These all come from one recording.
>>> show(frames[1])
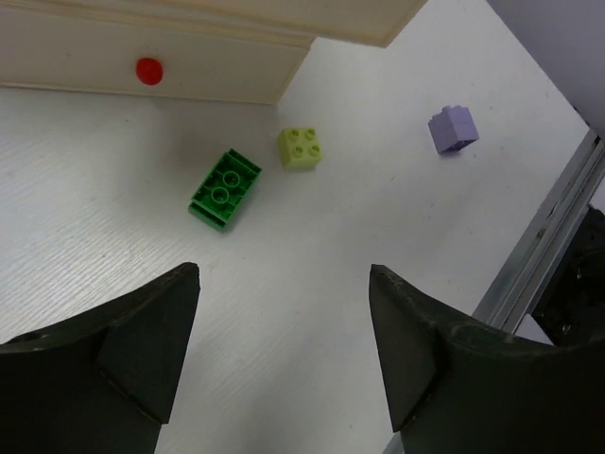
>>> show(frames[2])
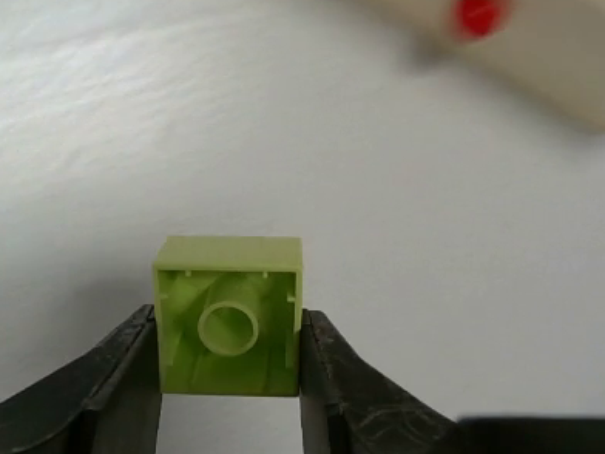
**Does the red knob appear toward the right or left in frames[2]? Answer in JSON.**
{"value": "right"}

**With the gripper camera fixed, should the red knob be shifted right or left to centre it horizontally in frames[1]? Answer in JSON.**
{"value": "right"}

